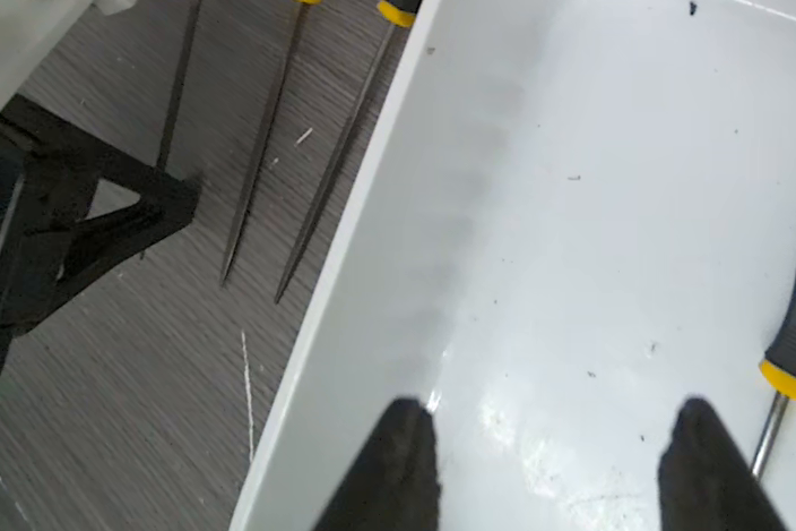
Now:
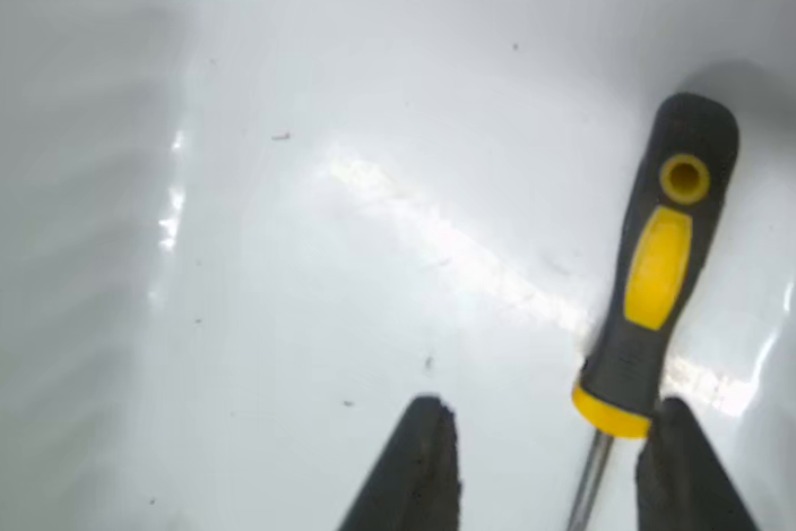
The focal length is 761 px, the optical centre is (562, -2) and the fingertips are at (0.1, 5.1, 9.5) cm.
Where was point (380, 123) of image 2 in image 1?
[635, 176]
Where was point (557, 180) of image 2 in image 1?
[749, 226]
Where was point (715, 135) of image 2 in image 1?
out of view
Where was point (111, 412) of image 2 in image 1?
[424, 358]
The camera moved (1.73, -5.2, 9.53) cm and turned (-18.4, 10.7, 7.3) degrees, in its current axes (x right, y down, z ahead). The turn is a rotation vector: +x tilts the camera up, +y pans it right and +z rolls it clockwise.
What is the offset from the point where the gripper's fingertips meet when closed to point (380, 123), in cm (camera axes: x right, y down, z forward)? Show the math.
Match in image 1: (635, 176)
Lens distortion: small
With the camera's turn undone = (635, 176) rotated by (18.4, -10.7, -7.3) degrees = (498, -73)
Shift in y = -73 - 123 = -196 px
Pixels from centre = -73 - (-2) = -71 px
Depth = (focal length * move down - pixels from centre * move ahead) / shift = (761 * (-5.2) - (-71) * 9.53) / (-196) = (-3957.2 - (-676.63)) / (-196) = -3280.57 / (-196) = 16.7 cm
Right of the camera = (x - centre x) * depth / focal length = (380 - 562) * 16.7 / 761 = -4.0 cm
Down from the camera = (y - centre y) * depth / focal length = (123 - (-2)) * 16.7 / 761 = 2.7 cm
From the fingertips = (right, down, depth) - fingertips = (-4.0, 2.7, 16.7) - (0.1, 5.1, 9.5) = (-4.1, -2.4, 7.2) cm
Would the fingertips close on that exact spot? no
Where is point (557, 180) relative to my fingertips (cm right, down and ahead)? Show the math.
Match in image 1: (749, 226)
Lens distortion: small
With the camera's turn undone = (749, 226) rotated by (18.4, -10.7, -7.3) degrees = (609, -43)
Shift in y = -43 - 180 = -223 px
Pixels from centre = -43 - (-2) = -41 px
Depth = (focal length * move down - pixels from centre * move ahead) / shift = (761 * (-5.2) - (-41) * 9.53) / (-223) = (-3957.2 - (-390.73)) / (-223) = -3566.47 / (-223) = 16.0 cm
Right of the camera ≈ -0.1 cm
Down from the camera ≈ 3.6 cm
From the fingertips = (right, down, depth) - fingertips = (-0.1, 3.6, 16.0) - (0.1, 5.1, 9.5) = (-0.2, -1.5, 6.5) cm
Would the fingertips close on that exact spot? no
